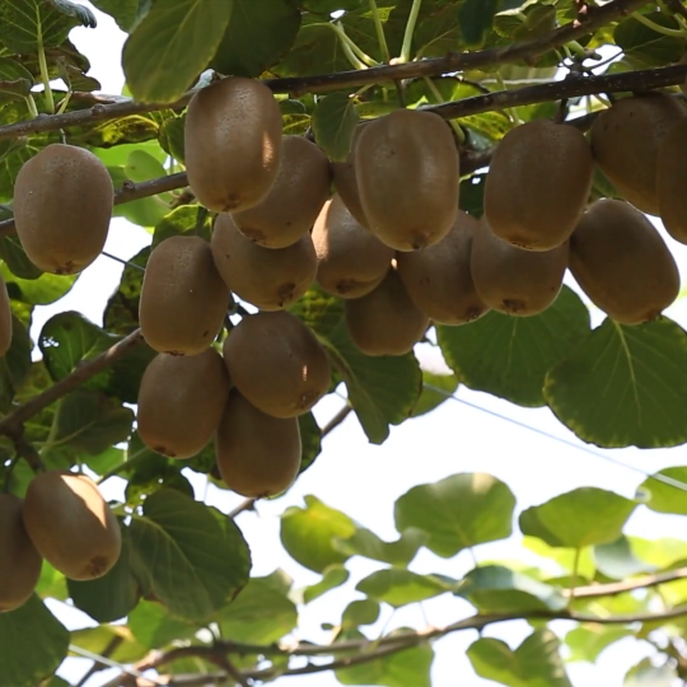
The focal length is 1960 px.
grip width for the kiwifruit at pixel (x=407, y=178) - 45 millimetres.
